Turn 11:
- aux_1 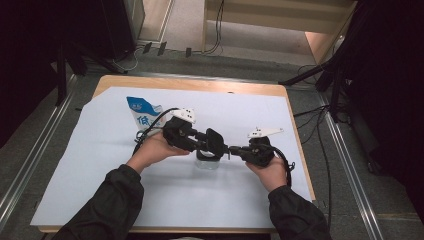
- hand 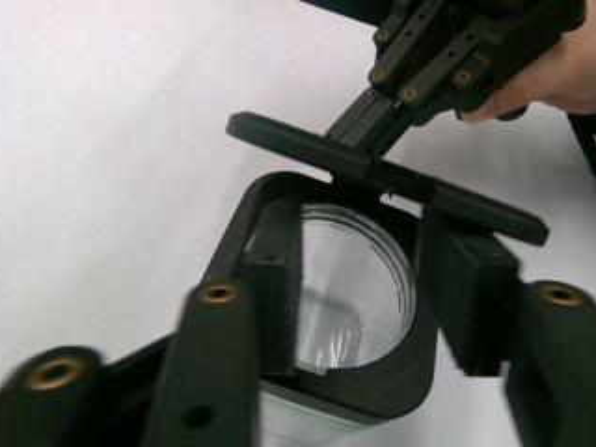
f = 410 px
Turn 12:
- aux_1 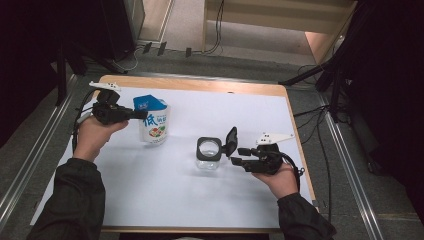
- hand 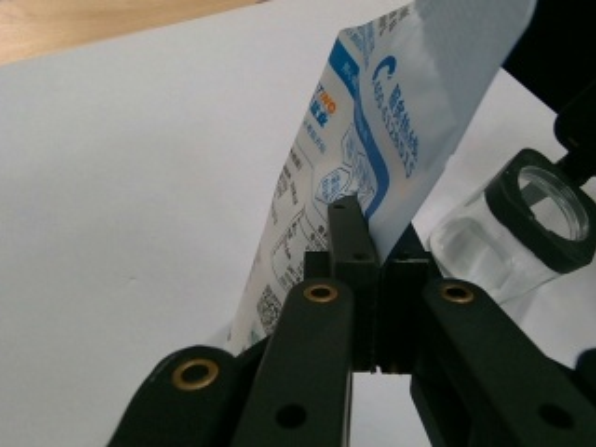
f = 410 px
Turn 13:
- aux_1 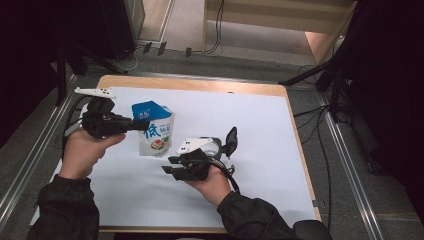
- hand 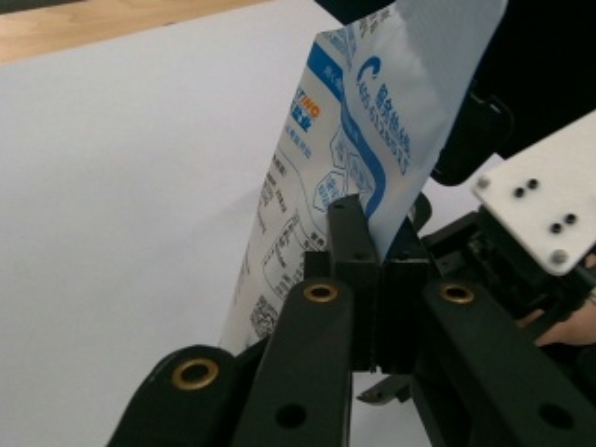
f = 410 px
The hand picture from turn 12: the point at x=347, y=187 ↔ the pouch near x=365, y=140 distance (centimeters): 1.7
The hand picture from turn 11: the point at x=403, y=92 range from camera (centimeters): 16.8
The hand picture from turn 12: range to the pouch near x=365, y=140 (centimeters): 10.8
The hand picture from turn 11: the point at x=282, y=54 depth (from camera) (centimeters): 33.1
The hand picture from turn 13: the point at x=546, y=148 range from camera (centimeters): 17.7
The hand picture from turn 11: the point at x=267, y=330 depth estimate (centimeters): 7.9
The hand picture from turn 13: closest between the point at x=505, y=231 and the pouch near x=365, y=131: pouch near x=365, y=131
